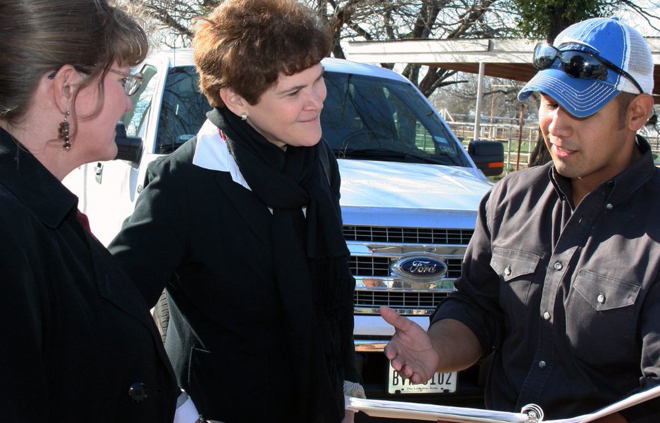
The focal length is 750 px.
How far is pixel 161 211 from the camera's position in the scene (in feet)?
7.47

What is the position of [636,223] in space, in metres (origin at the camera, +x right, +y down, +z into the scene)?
(0.81, 0.03, 1.99)

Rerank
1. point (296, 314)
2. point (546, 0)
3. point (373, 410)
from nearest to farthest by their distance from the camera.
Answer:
point (373, 410)
point (296, 314)
point (546, 0)

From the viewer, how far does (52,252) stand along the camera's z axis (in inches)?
59.1

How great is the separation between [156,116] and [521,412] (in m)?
3.36

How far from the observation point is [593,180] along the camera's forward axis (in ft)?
7.05

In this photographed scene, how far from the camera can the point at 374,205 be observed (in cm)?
396

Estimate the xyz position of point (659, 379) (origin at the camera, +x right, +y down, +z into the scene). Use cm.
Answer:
(80, 41, 183)

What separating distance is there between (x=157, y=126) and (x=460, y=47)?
28.3ft

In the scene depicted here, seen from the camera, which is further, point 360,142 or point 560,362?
point 360,142

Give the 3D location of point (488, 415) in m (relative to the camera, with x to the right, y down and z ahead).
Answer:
(0.39, 0.50, 1.84)

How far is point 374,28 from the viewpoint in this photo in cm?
1619

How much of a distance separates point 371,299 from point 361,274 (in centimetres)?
14

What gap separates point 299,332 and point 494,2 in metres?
14.9

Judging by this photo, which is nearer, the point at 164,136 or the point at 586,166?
the point at 586,166

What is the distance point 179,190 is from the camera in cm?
232

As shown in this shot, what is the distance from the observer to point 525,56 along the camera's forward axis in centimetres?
1160

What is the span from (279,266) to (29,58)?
1.01 m

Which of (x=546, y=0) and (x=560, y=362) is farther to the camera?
(x=546, y=0)

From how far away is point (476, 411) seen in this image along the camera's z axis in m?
1.84

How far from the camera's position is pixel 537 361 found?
6.91 feet

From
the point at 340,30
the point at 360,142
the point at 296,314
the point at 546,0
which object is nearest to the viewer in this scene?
the point at 296,314

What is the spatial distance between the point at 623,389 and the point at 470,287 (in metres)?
0.58
